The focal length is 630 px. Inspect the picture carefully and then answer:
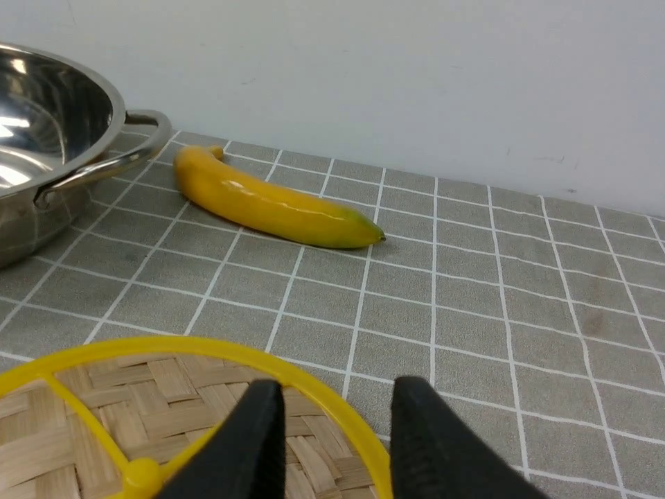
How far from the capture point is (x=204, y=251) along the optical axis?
374mm

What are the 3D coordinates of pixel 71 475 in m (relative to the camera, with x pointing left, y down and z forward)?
(0.091, 0.079, 0.217)

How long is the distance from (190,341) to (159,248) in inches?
4.06

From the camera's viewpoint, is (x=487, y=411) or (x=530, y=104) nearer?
(x=487, y=411)

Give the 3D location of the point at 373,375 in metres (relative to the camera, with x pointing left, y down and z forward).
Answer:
(-0.020, 0.061, 0.304)

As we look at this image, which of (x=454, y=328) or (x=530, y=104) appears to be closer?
(x=454, y=328)

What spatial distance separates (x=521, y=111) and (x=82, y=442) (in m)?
0.387

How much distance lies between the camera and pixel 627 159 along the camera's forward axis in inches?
19.41

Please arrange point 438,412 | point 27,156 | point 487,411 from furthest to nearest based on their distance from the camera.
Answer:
point 27,156 > point 487,411 > point 438,412

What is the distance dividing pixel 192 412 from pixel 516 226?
29.9 cm

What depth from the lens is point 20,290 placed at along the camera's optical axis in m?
0.323

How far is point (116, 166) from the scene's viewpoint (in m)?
0.330

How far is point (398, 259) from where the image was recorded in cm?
39.9

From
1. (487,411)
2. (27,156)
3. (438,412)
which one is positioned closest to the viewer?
(438,412)

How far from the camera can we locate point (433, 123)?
1.628ft

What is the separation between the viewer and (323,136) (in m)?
0.515

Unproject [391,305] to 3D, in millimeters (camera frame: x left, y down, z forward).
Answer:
(-33, 32, 356)

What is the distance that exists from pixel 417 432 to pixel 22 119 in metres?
0.432

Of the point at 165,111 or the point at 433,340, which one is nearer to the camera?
the point at 433,340

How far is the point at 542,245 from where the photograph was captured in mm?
445

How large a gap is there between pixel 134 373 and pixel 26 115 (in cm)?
26.2

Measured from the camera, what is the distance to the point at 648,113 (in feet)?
1.541

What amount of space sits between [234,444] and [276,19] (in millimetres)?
426
